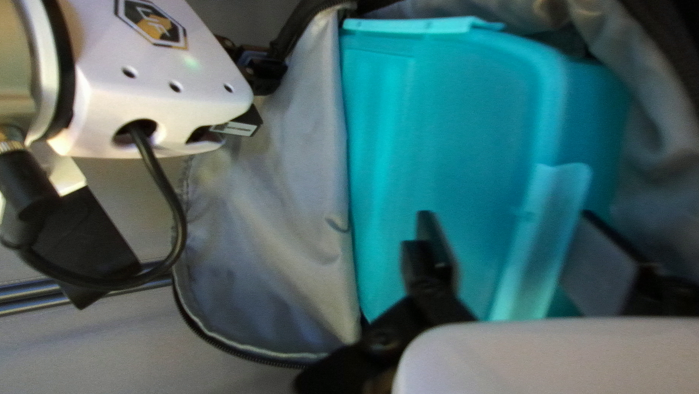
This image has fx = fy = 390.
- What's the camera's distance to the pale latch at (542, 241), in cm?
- Depth: 14 cm.
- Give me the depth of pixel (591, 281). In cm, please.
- Pixel (591, 281) sits about 14 cm away.
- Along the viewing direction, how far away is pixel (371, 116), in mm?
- 232 mm from the camera.
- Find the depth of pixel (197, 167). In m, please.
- I'd estimate 0.32 m.
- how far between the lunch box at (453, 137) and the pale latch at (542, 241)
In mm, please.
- Somewhere around 60 mm.
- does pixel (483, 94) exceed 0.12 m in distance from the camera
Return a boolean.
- true
